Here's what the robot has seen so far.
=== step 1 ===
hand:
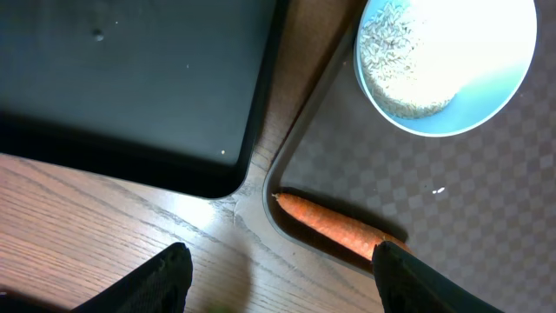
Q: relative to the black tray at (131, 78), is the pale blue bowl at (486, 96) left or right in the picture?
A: Right.
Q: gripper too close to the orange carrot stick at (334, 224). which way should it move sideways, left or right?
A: Left.
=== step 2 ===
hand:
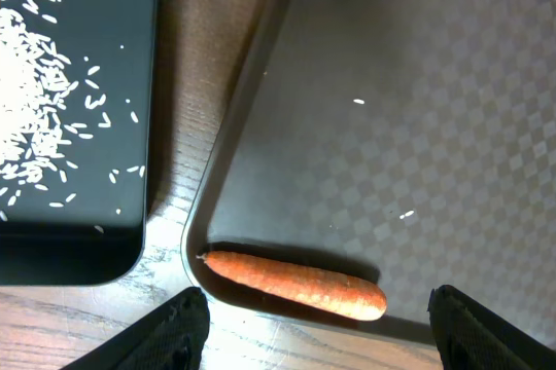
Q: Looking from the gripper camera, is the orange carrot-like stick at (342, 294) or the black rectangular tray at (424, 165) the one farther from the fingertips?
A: The black rectangular tray.
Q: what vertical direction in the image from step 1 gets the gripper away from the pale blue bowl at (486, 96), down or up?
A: Down.
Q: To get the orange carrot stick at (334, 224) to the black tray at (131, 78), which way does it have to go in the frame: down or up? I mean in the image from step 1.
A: Up.
